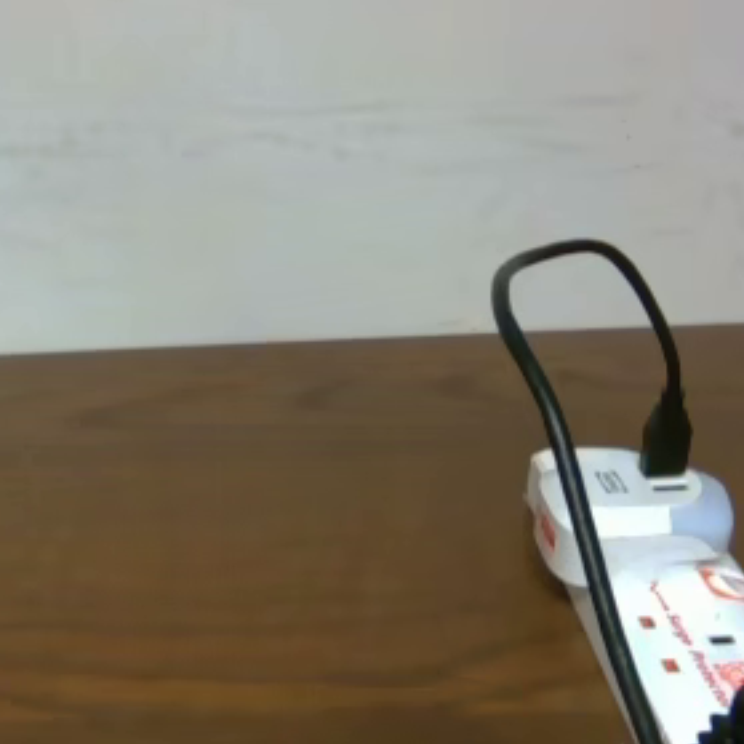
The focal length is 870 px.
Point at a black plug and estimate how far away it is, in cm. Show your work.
Pixel: (668, 446)
Edge pixels: (662, 475), (673, 390)
Size in pixels = sqrt((673 - 662)^2 + (475 - 390)^2) = 86 px
Real size: about 3.3 cm
Depth = focal length * real size / size in pixels = 870 * 3.3 / 86 = 33.4 cm
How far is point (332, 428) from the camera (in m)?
0.505
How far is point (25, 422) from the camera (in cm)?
54.0
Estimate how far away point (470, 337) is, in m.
0.607
